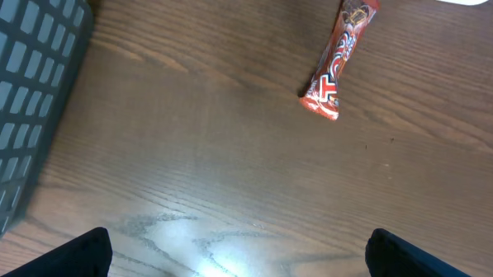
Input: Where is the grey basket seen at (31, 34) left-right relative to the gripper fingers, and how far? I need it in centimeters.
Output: left 18.5
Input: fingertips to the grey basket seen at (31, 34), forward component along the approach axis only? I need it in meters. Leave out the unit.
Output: 0.188
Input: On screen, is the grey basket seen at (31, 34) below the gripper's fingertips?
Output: no
